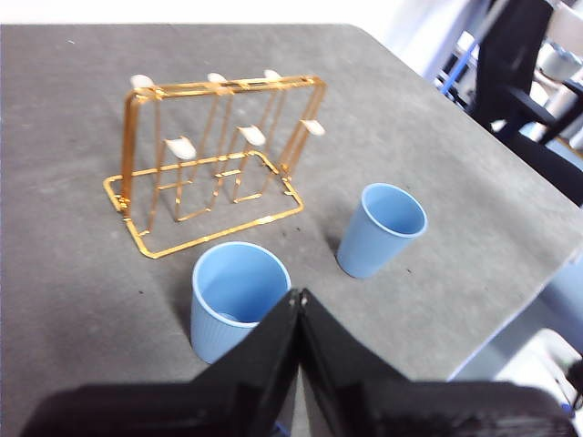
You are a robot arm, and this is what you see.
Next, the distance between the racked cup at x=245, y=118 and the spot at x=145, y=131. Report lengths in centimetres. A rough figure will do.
Not in view

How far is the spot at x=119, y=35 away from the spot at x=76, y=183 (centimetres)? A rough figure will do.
36 cm

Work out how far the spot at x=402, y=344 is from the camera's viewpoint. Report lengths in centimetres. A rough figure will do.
49 cm

